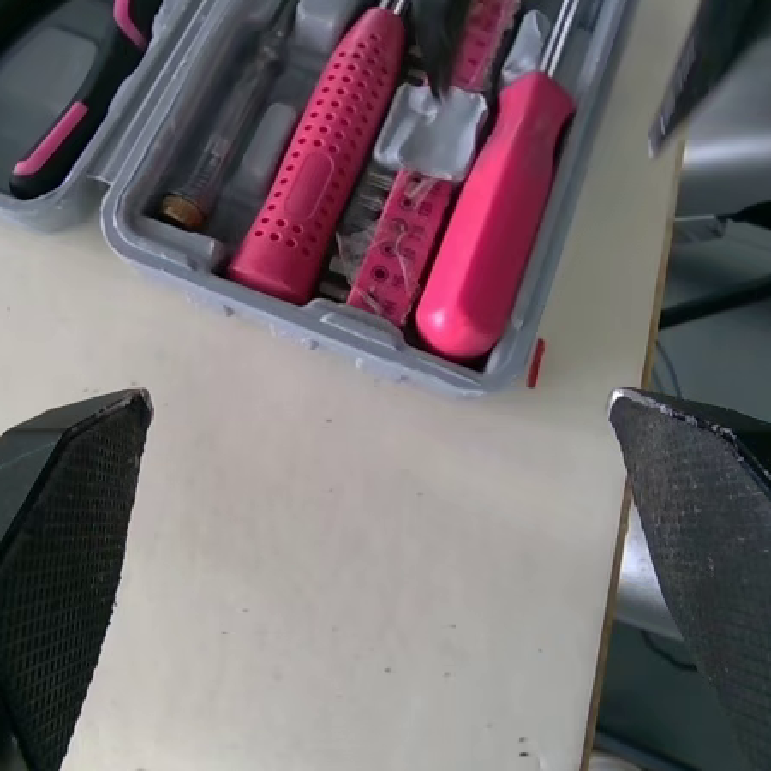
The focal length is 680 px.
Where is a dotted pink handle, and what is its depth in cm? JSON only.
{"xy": [281, 252], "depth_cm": 18.3}
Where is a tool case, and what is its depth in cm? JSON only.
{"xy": [218, 12], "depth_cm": 20.0}
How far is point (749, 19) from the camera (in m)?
0.131
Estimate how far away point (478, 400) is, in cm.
19.6
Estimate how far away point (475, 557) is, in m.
0.184
